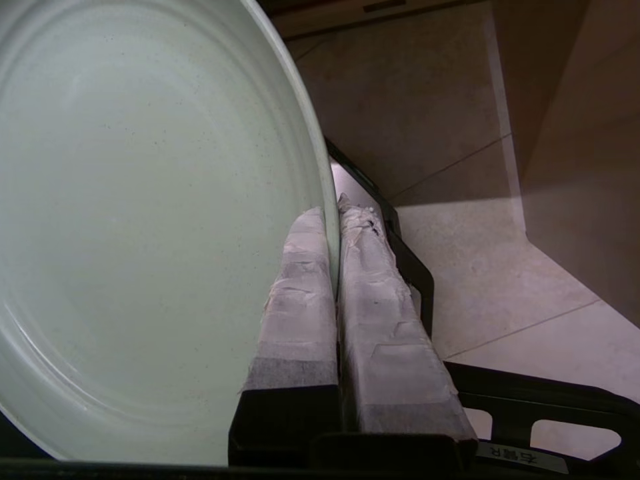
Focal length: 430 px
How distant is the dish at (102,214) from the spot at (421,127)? 727 mm.
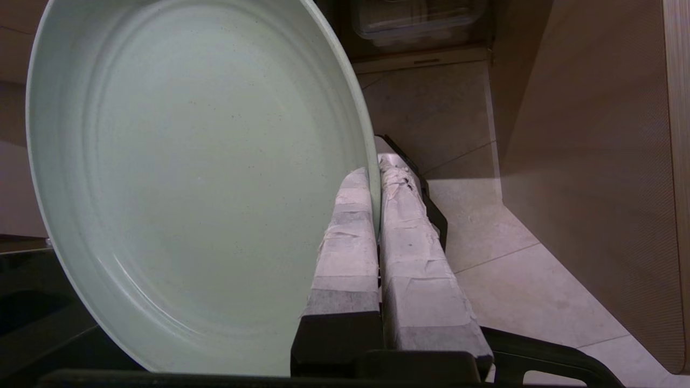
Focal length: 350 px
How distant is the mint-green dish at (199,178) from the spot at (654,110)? 273 mm.
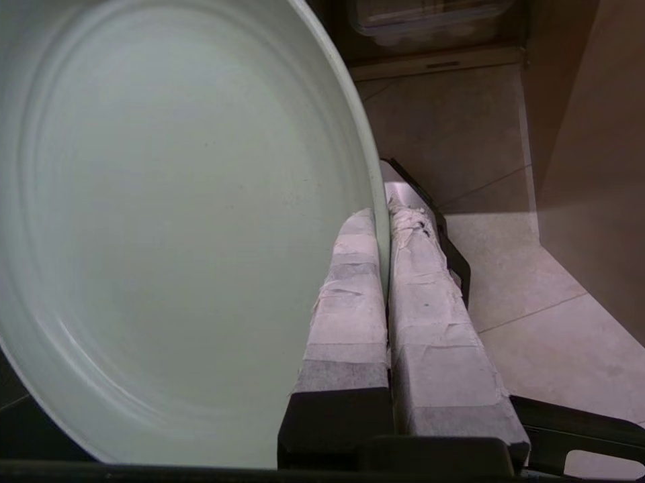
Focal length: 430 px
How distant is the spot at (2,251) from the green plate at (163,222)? 78 mm.
